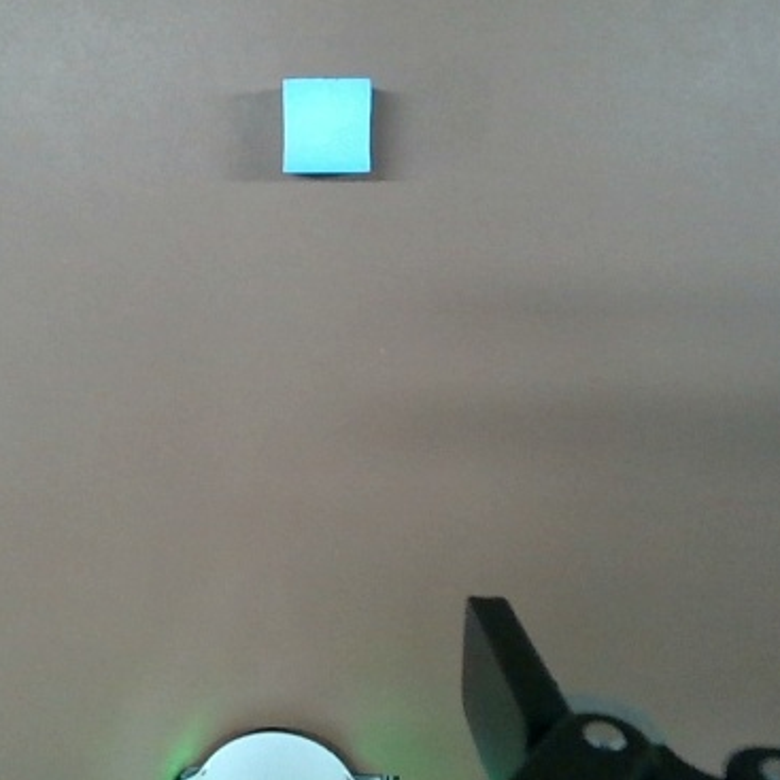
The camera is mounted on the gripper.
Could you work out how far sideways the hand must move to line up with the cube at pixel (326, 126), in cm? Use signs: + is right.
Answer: 4
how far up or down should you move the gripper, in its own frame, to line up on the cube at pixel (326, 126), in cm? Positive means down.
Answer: -16
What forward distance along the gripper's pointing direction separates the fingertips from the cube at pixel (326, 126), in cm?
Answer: 40
